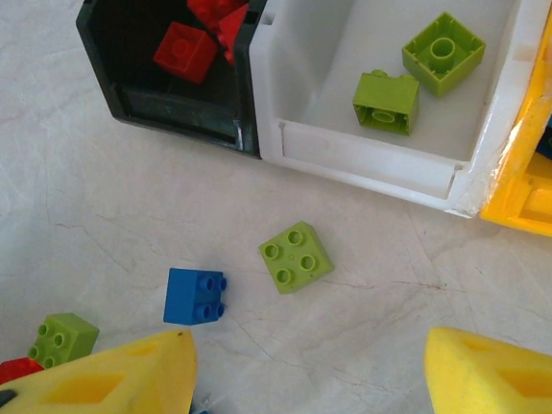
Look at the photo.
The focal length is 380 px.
the white container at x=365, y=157 left or right of hand - right
gripper lateral delta to the green lego - left by 0.6 centimeters
the white container forward offset from the jaw tips along the tool axis - 11.5 centimeters
the green lego distance along gripper axis - 11.2 centimeters
